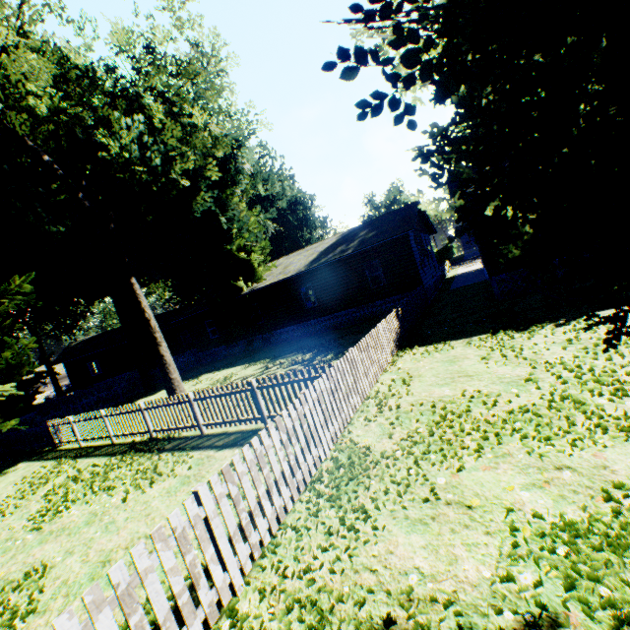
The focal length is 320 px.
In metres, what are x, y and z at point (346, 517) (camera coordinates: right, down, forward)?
(0.41, 2.67, 4.16)

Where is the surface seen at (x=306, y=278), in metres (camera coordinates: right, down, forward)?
(-0.58, -2.58, 22.00)

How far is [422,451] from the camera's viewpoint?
16.1 feet

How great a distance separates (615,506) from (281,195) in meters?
36.0

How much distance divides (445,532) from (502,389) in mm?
3562

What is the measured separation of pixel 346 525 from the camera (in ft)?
13.2

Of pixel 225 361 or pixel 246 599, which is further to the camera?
pixel 225 361

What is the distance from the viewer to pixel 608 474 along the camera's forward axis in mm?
3473

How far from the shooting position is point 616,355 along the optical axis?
590cm

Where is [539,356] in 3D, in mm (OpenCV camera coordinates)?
(4959, 922, 6945)

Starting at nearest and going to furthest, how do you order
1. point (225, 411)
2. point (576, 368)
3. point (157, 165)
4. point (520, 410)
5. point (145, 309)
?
point (520, 410)
point (576, 368)
point (225, 411)
point (145, 309)
point (157, 165)

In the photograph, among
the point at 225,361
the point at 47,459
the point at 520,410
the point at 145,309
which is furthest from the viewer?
the point at 225,361

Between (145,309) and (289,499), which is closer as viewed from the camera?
(289,499)

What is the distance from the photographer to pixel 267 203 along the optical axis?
1350 inches

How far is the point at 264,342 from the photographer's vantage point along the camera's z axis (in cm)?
2494

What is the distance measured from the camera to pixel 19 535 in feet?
22.4

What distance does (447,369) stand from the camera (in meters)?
8.00

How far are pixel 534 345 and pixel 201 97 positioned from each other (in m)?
25.7

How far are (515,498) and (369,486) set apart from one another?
182cm

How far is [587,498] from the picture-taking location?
3.28m

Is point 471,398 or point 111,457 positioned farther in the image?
point 111,457

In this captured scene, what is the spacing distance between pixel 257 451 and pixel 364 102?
410 centimetres

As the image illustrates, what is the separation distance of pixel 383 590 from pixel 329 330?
19187mm
